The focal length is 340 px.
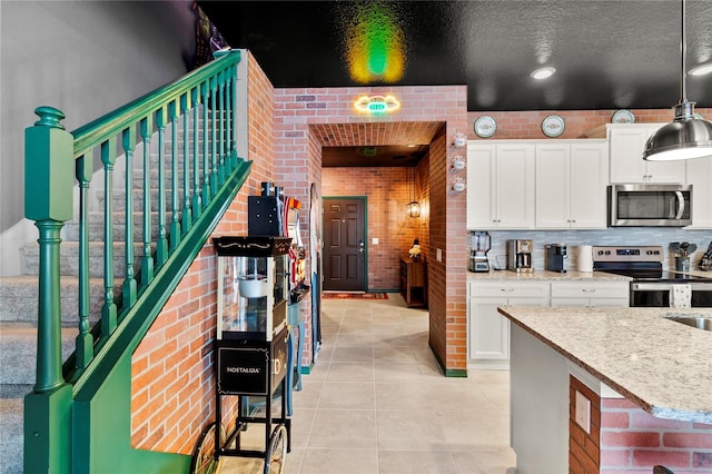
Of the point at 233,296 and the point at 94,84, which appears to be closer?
the point at 233,296

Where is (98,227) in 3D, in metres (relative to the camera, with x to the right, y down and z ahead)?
(-1.56, -0.06, 2.06)

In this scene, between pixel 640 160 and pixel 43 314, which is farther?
pixel 640 160

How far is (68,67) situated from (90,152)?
2018 millimetres

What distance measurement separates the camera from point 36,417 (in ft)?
3.09

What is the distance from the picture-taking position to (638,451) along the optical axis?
3.85 ft

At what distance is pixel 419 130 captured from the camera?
362 centimetres

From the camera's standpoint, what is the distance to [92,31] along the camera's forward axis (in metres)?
2.64

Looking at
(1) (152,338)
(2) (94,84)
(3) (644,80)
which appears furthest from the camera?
(3) (644,80)

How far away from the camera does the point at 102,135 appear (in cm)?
113

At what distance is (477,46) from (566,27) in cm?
59

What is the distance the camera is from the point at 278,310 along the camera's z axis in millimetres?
2023

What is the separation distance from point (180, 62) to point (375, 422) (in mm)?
4110

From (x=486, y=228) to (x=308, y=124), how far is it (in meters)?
2.18

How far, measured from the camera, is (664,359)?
3.99 ft

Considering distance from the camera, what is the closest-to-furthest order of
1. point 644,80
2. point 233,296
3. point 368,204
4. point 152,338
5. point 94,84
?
point 152,338 < point 233,296 < point 94,84 < point 644,80 < point 368,204

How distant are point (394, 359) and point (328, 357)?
71 centimetres

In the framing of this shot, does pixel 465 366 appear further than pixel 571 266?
No

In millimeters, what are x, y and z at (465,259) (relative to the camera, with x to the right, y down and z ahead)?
(1071, 223, 3338)

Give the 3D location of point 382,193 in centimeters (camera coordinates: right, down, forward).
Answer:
(58, -98, 758)

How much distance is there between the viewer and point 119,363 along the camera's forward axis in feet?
3.82

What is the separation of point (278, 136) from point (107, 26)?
1.58 m

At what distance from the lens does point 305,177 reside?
337 centimetres
